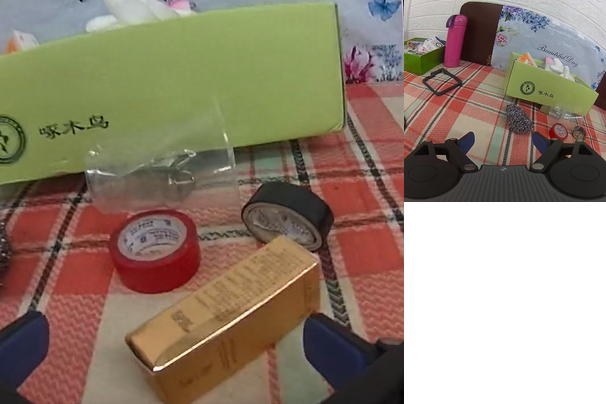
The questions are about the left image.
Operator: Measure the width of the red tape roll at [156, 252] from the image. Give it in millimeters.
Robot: 44
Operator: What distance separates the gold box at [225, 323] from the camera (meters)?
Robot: 0.150
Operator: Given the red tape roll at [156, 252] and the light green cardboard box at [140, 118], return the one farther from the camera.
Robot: light green cardboard box
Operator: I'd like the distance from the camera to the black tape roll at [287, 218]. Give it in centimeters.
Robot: 20.8
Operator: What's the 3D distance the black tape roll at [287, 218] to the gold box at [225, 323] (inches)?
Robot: 3.1
